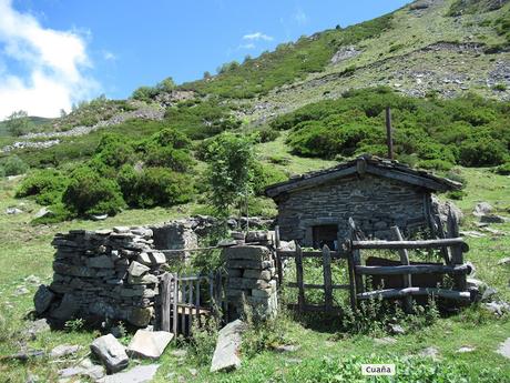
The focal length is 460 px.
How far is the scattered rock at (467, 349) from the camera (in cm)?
652.0
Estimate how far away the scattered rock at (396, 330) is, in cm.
745.3
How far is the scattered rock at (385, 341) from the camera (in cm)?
714.8
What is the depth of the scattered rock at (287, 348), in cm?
714.8
